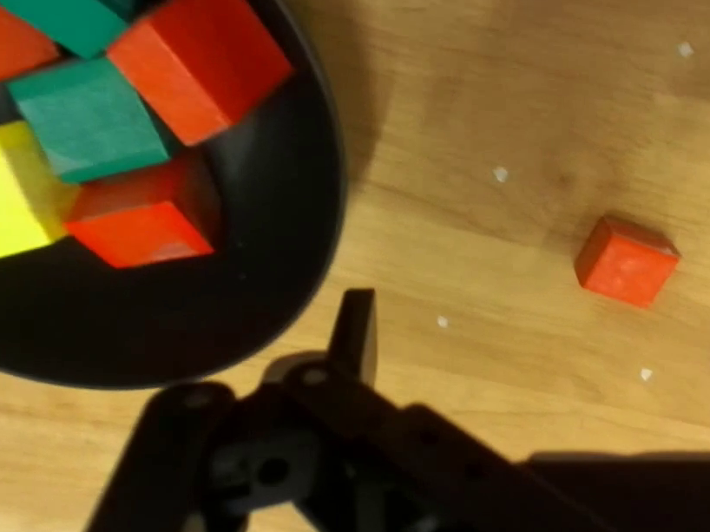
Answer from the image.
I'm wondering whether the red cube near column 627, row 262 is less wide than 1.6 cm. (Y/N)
N.
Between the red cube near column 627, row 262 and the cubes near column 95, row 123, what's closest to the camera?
The cubes.
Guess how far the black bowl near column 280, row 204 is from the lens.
Around 23.6 cm.
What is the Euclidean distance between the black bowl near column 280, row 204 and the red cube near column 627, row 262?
Around 13.8 cm.
